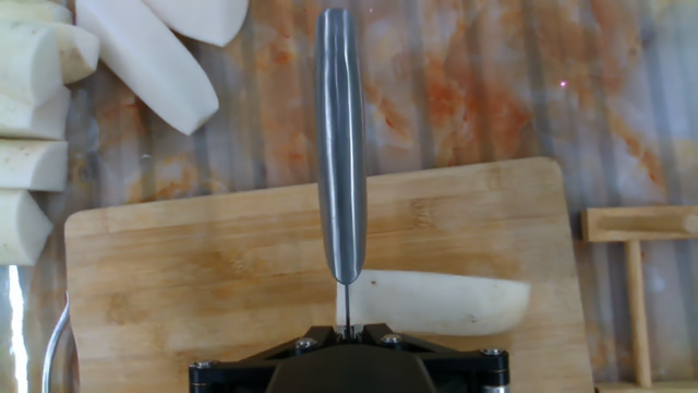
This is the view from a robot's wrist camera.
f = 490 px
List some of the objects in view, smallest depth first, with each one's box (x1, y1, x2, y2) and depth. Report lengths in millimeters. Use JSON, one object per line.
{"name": "white radish piece", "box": [337, 270, 530, 336], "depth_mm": 293}
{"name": "white radish piece", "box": [0, 22, 62, 105], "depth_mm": 305}
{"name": "wooden rack", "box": [581, 206, 698, 393], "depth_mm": 314}
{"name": "white radish piece", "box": [0, 87, 71, 141], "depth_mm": 325}
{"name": "white radish piece", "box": [41, 23, 99, 84], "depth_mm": 328}
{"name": "white radish piece", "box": [0, 190, 52, 265], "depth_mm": 328}
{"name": "white radish piece", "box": [0, 140, 68, 192], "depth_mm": 331}
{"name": "wooden cutting board", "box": [65, 158, 593, 393], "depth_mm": 333}
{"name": "white radish piece", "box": [76, 0, 219, 135], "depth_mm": 334}

